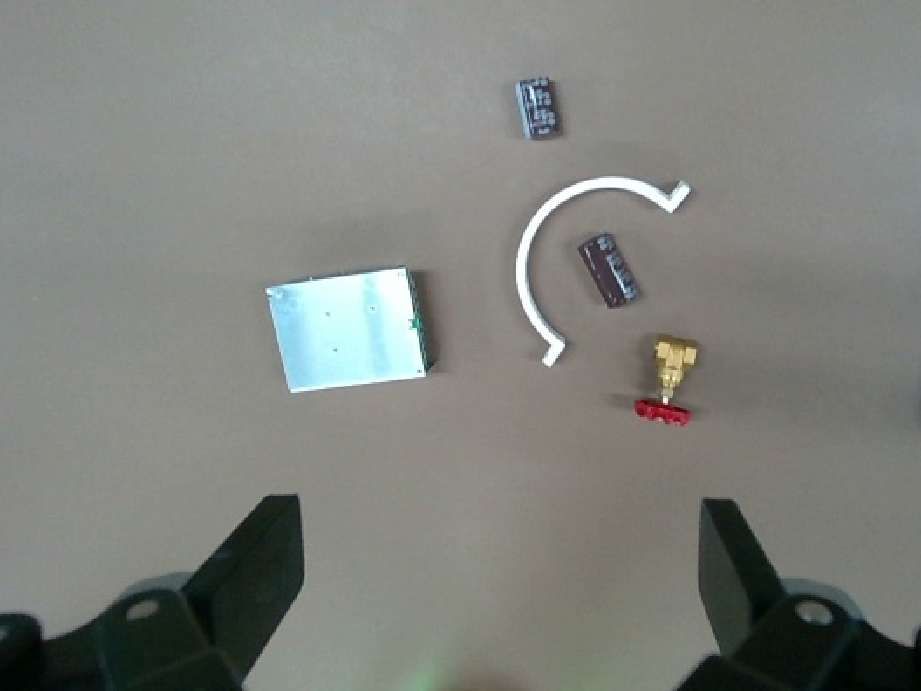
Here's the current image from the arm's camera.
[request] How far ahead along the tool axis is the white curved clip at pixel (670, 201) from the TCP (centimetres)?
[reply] 41.9cm.
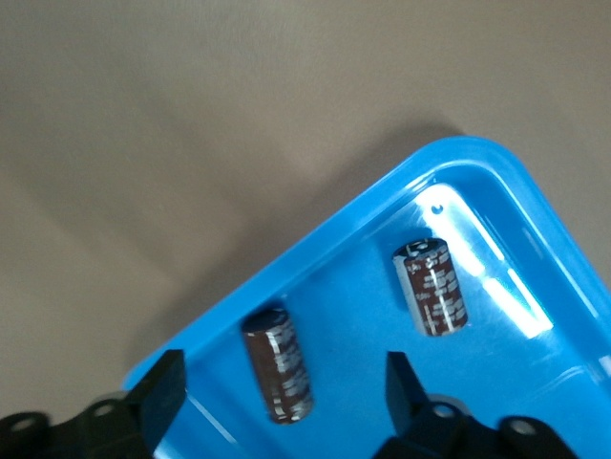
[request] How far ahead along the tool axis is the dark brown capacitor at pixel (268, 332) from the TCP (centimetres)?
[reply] 4.1cm.
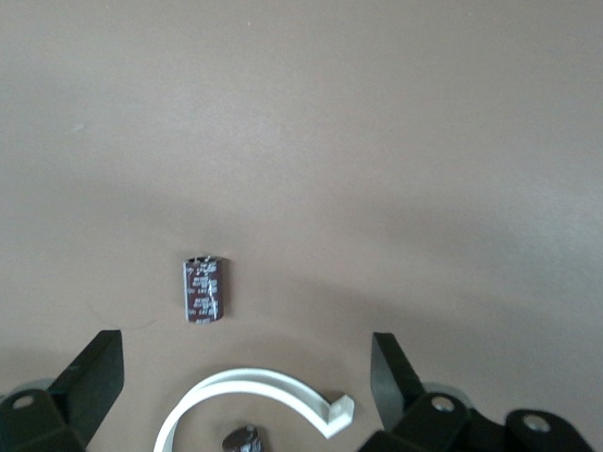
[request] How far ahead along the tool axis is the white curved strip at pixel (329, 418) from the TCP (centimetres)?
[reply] 14.4cm.
